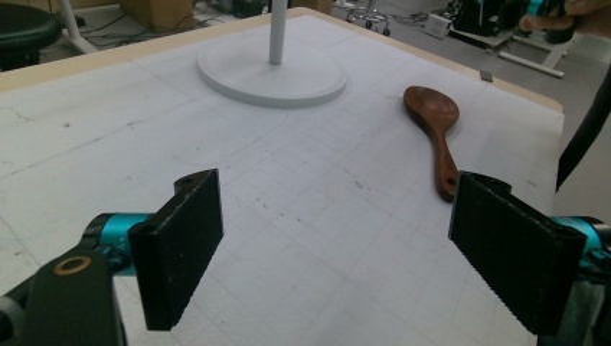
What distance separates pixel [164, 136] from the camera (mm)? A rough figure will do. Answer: 306
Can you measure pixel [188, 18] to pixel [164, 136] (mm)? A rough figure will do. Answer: 2063
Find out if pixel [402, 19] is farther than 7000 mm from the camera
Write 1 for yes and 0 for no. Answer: 0
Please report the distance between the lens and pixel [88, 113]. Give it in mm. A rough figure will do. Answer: 316
